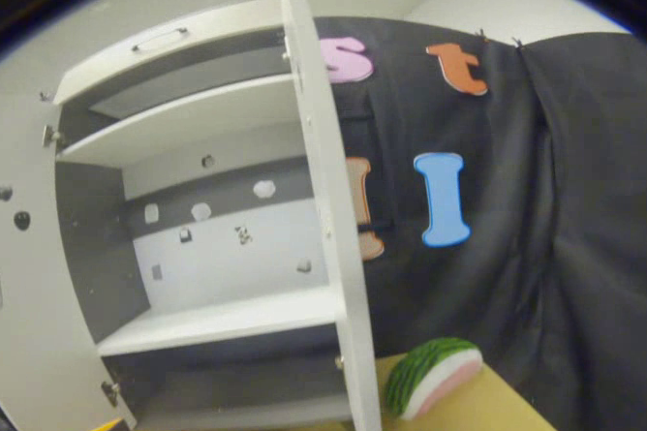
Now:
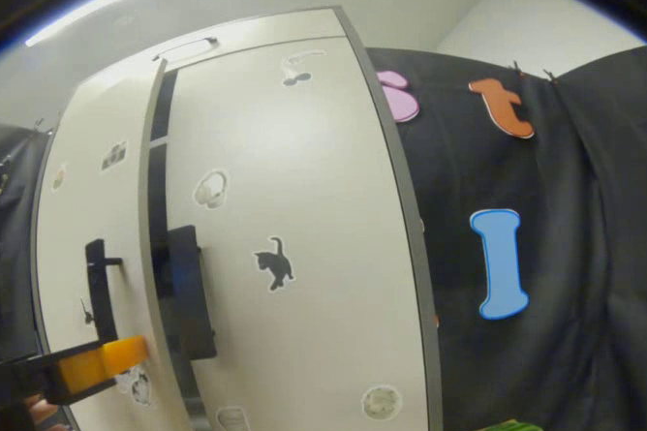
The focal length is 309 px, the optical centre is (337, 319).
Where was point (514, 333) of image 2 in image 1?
[456, 260]
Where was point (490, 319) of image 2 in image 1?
[432, 246]
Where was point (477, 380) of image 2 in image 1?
[422, 301]
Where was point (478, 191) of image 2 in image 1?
[425, 137]
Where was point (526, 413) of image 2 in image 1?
[469, 334]
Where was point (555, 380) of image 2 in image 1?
[498, 307]
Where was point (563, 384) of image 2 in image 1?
[506, 313]
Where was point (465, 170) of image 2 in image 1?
[412, 119]
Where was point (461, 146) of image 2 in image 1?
[411, 98]
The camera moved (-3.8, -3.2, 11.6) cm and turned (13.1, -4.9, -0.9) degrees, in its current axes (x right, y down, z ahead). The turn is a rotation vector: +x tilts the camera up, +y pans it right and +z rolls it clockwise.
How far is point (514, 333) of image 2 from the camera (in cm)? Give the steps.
Same point in image 1: (456, 260)
Lens distortion: too large to triangulate
Depth ≈ 66.4 cm
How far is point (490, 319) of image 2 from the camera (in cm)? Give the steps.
Same point in image 1: (432, 246)
Lens distortion: too large to triangulate
Depth ≈ 66.0 cm
